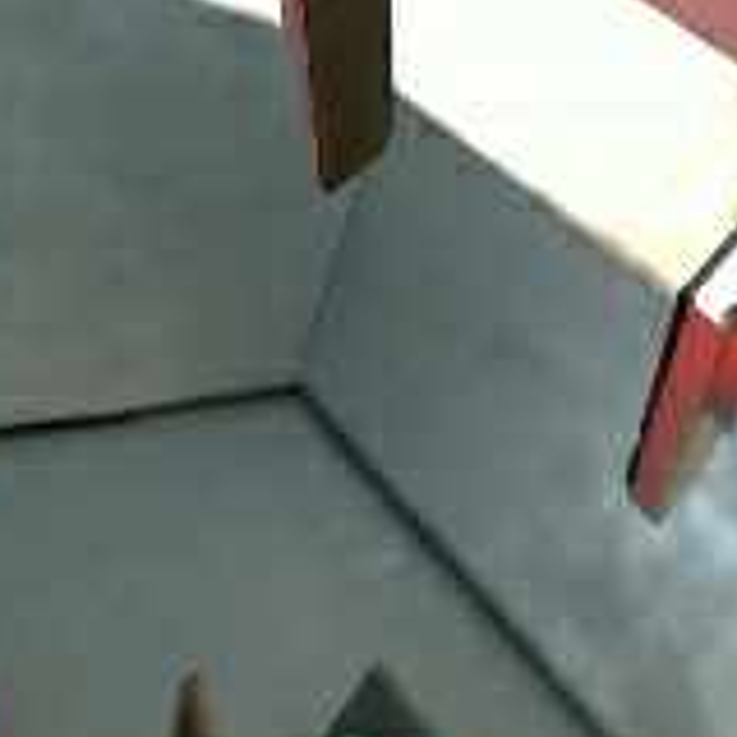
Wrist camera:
- How much distance lies between the spot at pixel column 587, row 209 and the spot at pixel column 637, row 154, point to point?
[A] 10.2 centimetres
[B] 1.2 centimetres
[C] 2.5 centimetres
[D] 5.1 centimetres
- D
- So how much further back is the spot at pixel column 587, row 209 than the spot at pixel column 495, row 559, then?
[A] 10.2 centimetres
[B] 40.4 centimetres
[C] 25.6 centimetres
[D] 16.2 centimetres
- D
- Which of the spot at pixel column 619, row 624 or the spot at pixel column 591, row 315 is the shorter distance from the camera?
[A] the spot at pixel column 591, row 315
[B] the spot at pixel column 619, row 624
- B
